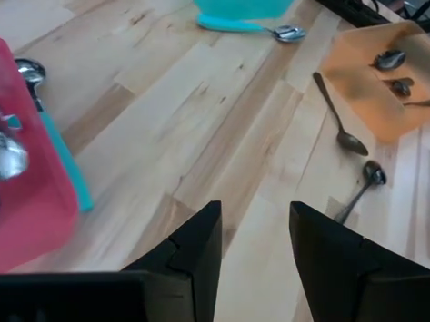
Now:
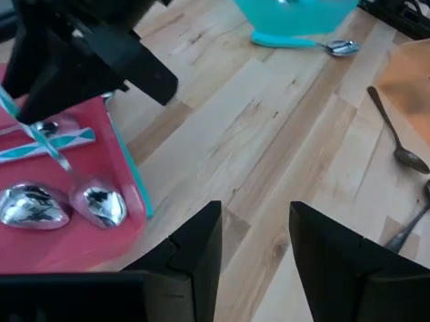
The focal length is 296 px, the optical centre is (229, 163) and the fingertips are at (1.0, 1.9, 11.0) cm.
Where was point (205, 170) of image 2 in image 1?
[150, 158]
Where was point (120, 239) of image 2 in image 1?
[55, 235]
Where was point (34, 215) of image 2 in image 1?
out of view
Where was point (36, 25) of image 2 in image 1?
out of view
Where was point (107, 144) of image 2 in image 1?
[36, 133]
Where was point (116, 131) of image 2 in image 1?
[47, 118]
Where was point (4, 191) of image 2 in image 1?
out of view
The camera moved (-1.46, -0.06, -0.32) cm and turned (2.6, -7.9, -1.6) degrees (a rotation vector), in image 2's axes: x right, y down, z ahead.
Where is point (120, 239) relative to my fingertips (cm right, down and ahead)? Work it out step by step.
Same point in image 1: (55, 235)
Lens distortion: small, but the point shifts too little to triangulate reliably
Depth ≈ 25.4 cm
Right of the camera = (x - centre x) · depth / focal length = (120 - 229) · 25.4 / 296 = -9.4 cm
Down from the camera = (y - centre y) · depth / focal length = (239 - 163) · 25.4 / 296 = 6.5 cm
From the fingertips = (right, down, depth) - fingertips = (-9.4, 6.5, 25.4) - (1.0, 1.9, 11.0) = (-10.4, 4.6, 14.4) cm
Between the fingers? no
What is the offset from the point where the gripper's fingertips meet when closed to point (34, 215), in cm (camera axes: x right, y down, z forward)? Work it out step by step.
Same point in image 1: out of view, so can't triangulate
Depth ≈ 24.5 cm
Right of the camera ≈ -16.4 cm
Down from the camera ≈ 4.4 cm
From the fingertips = (right, down, depth) - fingertips = (-16.4, 4.4, 24.5) - (1.0, 1.9, 11.0) = (-17.4, 2.5, 13.5) cm
Between the fingers? no
